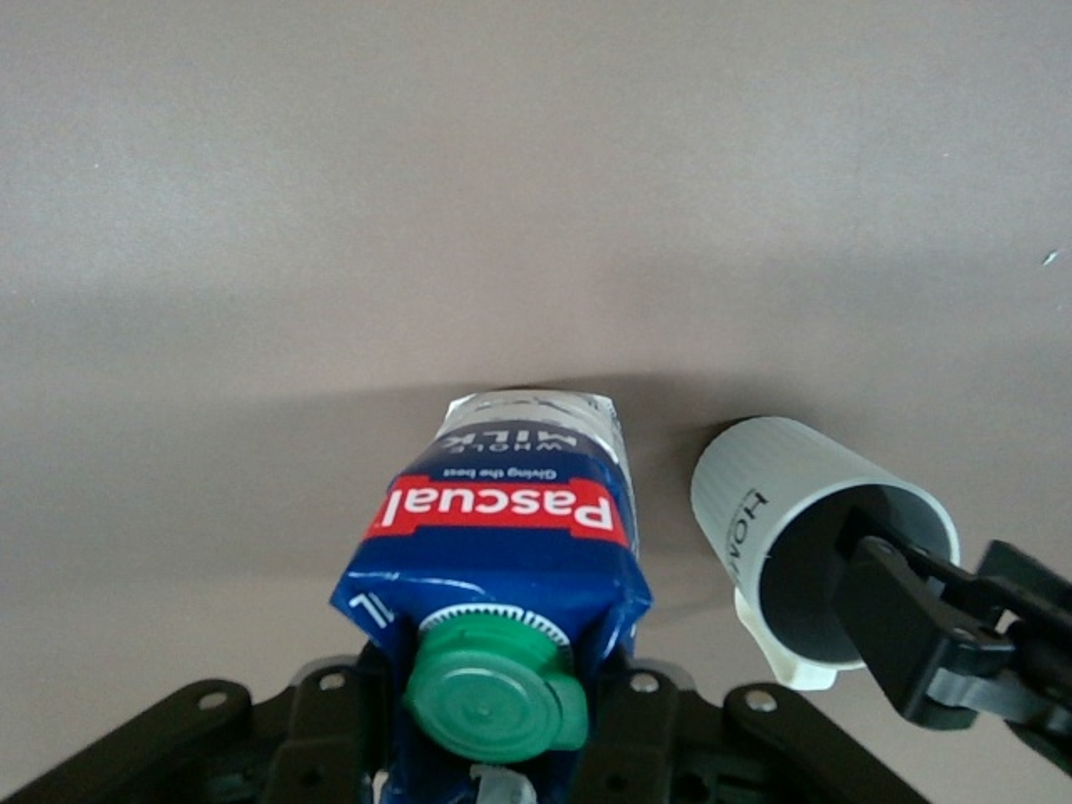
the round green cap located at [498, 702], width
1.3 inches
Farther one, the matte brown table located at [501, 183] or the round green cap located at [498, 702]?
the matte brown table
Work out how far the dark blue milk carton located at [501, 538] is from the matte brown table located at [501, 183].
8.2 inches
